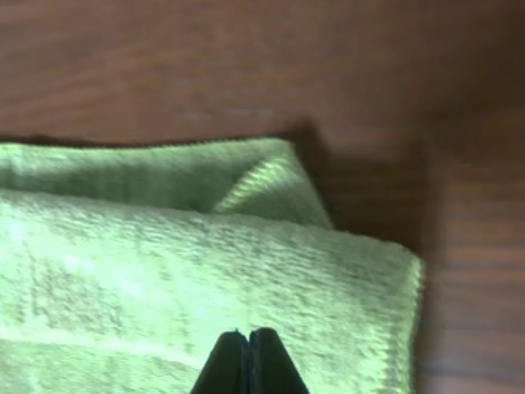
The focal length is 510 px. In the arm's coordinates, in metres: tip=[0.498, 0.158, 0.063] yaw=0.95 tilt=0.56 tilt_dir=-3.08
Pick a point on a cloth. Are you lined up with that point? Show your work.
Cloth: pixel (8, 334)
Where the gripper would land: (312, 306)
Offset right in the image ~ -0.123 m
Offset up in the image ~ -0.025 m
Image right, in the arm's axes = (cos(yaw), sin(yaw)) = (cos(0.95), sin(0.95)) = (0.582, 0.813)
Image up, in the arm's axes = (-sin(yaw), cos(yaw)) = (-0.813, 0.582)
Move = offset right * image right + offset up * image up = -0.123 * (0.582, 0.813) + (-0.025) * (-0.813, 0.582) = (-0.051, -0.115) m
New position = tip + move = (0.498, 0.158) + (-0.051, -0.115) = (0.447, 0.043) m
Length of the move = sqrt((-0.051)**2 + (-0.115)**2) = 0.126 m
Lined up (within 0.02 m)? 0.126 >= 0.02, so no
